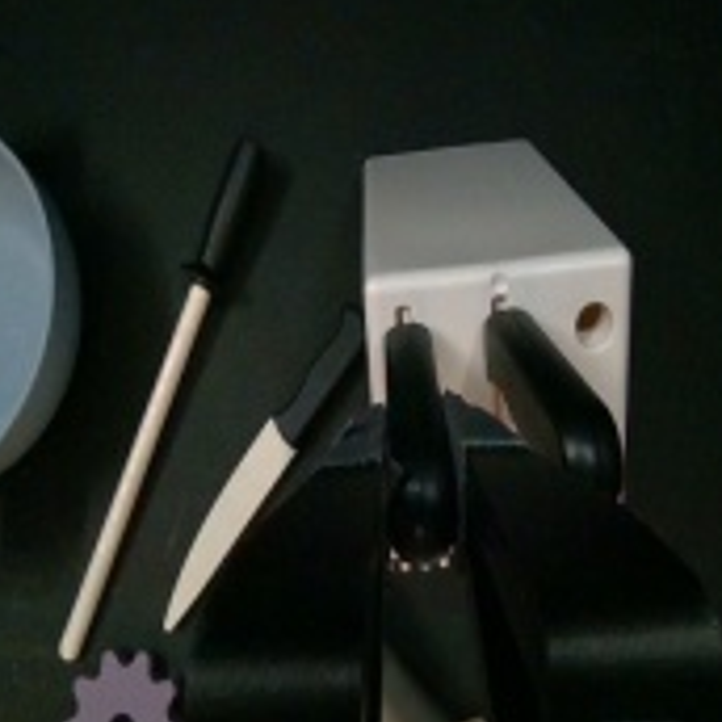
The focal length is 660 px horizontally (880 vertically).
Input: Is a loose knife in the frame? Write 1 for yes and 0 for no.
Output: 1
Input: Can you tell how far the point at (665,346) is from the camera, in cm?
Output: 29.8 cm
